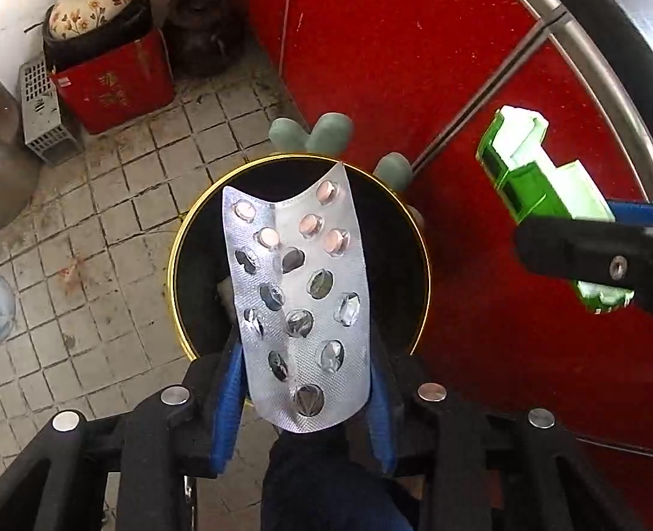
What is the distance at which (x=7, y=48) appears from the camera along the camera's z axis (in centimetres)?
54.8

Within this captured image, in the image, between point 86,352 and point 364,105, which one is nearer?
point 364,105

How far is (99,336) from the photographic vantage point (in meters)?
0.718

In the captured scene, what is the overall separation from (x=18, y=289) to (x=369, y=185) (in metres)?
0.888

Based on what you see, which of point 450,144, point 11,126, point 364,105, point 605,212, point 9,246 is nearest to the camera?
point 605,212

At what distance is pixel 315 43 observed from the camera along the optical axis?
53.1cm

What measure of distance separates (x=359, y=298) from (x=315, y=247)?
0.076 feet

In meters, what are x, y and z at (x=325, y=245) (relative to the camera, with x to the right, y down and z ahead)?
(0.000, -0.006, 0.119)

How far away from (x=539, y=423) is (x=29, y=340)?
0.991 meters

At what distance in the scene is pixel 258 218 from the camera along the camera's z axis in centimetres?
12.7

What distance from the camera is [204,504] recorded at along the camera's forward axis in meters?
0.684

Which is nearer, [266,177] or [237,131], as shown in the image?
[266,177]

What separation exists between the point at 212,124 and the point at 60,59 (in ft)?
1.393

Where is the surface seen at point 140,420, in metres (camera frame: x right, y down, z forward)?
(-0.039, 0.034, 0.066)

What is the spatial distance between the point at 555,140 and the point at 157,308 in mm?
783

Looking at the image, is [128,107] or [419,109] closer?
[419,109]

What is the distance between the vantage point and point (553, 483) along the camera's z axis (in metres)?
0.050

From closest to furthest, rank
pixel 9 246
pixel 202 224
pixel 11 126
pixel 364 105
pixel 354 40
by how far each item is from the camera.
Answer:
pixel 202 224 < pixel 354 40 < pixel 364 105 < pixel 11 126 < pixel 9 246

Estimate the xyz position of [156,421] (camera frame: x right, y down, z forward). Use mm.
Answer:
(-35, 34, 67)

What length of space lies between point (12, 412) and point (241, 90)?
3.491 ft

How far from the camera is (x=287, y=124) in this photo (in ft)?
1.438

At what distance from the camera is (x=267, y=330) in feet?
0.358

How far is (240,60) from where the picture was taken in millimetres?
894
